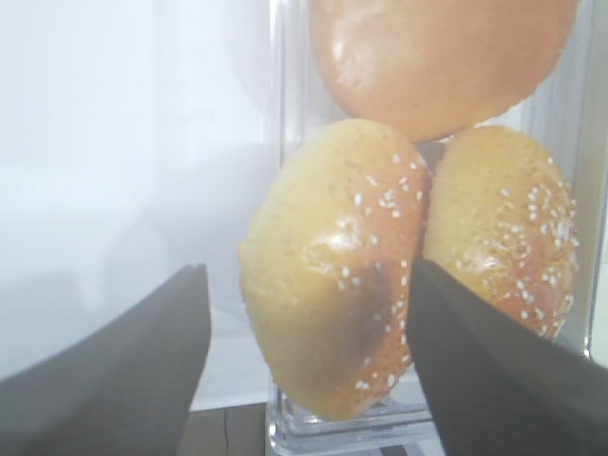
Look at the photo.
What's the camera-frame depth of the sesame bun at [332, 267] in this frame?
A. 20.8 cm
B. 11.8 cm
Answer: B
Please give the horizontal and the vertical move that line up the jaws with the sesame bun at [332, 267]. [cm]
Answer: right by 0.6 cm, up by 1.3 cm
